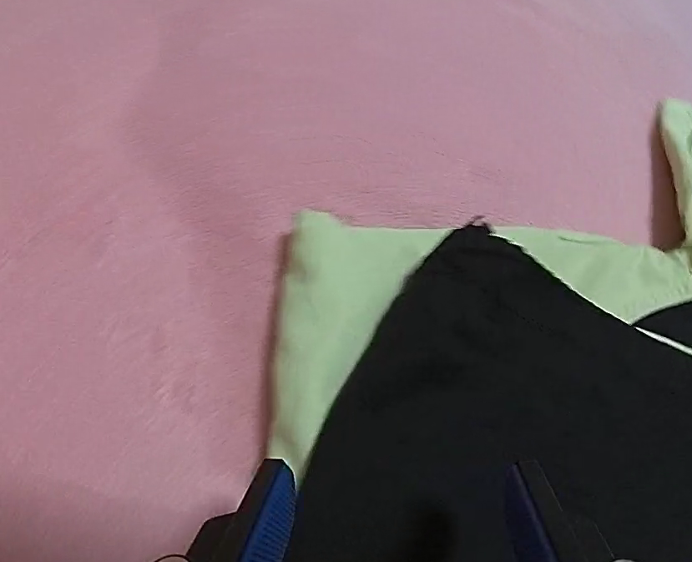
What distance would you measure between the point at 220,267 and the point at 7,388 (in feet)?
0.28

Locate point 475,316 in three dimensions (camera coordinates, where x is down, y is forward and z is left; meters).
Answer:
(0.012, 0.176, -0.045)

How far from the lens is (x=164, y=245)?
0.581 ft

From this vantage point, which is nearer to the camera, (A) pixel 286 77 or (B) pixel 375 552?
(B) pixel 375 552

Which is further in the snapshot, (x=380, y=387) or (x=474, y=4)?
(x=474, y=4)

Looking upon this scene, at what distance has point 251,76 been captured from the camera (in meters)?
0.24

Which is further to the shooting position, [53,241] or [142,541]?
[53,241]

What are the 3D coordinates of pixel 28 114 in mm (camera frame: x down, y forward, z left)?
(-81, 198, 148)

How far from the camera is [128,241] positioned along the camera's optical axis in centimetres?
17.5

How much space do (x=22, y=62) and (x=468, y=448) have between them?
0.919 feet

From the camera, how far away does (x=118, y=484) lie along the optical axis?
0.13 m

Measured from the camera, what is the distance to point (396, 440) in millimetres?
146

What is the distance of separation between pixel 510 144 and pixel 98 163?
20.4cm

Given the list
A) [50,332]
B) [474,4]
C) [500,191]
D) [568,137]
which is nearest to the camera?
[50,332]

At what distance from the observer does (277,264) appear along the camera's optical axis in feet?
0.60

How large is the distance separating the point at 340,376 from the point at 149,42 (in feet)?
0.69

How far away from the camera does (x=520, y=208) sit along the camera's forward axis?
0.23m

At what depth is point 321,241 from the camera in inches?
7.37

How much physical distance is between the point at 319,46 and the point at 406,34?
66mm

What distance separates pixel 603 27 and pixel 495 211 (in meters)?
0.37

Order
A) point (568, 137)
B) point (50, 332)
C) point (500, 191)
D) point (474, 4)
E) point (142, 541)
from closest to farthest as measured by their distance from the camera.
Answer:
point (142, 541), point (50, 332), point (500, 191), point (568, 137), point (474, 4)

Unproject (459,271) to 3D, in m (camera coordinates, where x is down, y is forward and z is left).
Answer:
(-0.004, 0.186, -0.041)

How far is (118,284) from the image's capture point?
0.540 ft
